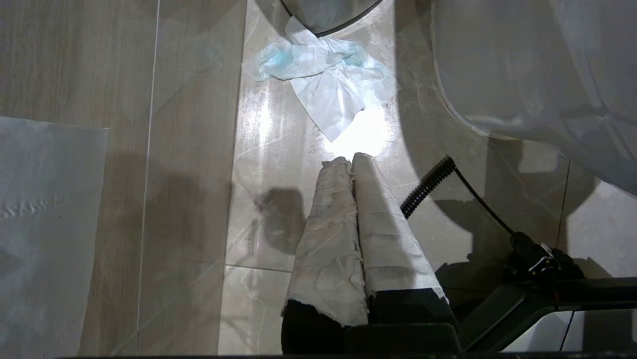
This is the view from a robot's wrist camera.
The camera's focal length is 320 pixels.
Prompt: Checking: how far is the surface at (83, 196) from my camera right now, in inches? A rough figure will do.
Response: 4 in

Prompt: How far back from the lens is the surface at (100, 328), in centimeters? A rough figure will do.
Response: 28 cm

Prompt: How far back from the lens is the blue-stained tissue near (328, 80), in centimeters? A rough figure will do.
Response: 58 cm

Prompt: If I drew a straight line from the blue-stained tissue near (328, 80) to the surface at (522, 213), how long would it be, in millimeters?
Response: 441 mm

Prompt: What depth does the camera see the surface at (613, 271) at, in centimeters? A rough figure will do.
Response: 61 cm

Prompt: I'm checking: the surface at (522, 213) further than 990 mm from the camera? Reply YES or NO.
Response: NO

